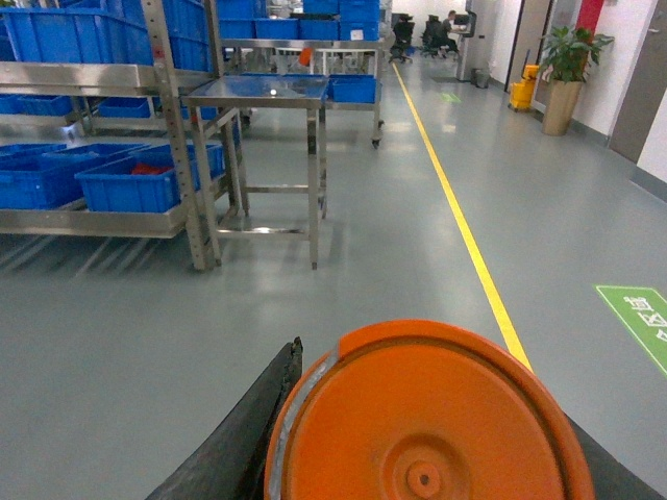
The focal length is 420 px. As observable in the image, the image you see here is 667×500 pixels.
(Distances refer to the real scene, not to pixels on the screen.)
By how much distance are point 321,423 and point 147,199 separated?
1821 mm

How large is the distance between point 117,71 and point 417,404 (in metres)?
1.671

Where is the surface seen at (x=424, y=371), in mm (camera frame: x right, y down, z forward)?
(13, 17, 65)

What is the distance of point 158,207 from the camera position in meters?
1.705

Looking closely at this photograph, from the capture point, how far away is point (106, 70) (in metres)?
1.395

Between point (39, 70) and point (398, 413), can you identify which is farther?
point (39, 70)

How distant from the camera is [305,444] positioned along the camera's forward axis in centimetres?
6.5

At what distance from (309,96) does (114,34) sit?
0.699 m

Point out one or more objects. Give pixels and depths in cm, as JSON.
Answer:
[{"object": "round orange cap", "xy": [427, 416], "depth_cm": 6.3}]

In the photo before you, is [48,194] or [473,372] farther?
[48,194]

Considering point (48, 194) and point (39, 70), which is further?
point (48, 194)

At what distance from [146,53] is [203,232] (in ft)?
2.680

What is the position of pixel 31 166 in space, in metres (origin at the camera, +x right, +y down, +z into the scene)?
(-1.491, -0.452, 2.003)

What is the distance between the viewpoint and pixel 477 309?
5.788ft

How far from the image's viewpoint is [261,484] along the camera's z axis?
0.065 m

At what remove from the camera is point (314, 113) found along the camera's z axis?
5.403 feet

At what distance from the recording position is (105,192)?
1.679 meters

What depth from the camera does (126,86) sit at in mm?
1417
